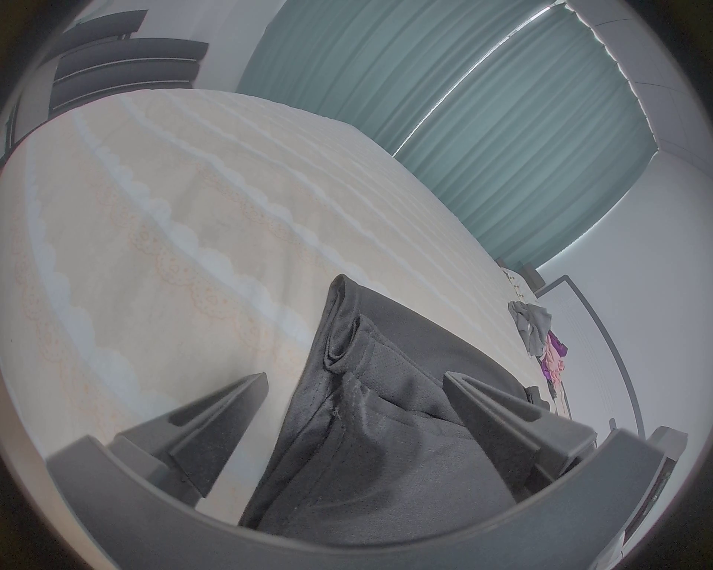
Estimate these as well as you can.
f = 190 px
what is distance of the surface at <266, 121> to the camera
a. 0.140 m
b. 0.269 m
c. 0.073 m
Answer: b. 0.269 m
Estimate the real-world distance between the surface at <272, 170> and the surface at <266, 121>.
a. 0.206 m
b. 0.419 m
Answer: a. 0.206 m
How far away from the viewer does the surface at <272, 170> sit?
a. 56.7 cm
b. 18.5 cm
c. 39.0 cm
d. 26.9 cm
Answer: b. 18.5 cm
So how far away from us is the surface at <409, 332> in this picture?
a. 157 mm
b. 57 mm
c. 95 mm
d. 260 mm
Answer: a. 157 mm
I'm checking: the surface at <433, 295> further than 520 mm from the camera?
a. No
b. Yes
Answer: a. No
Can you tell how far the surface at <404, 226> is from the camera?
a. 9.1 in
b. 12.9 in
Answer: b. 12.9 in
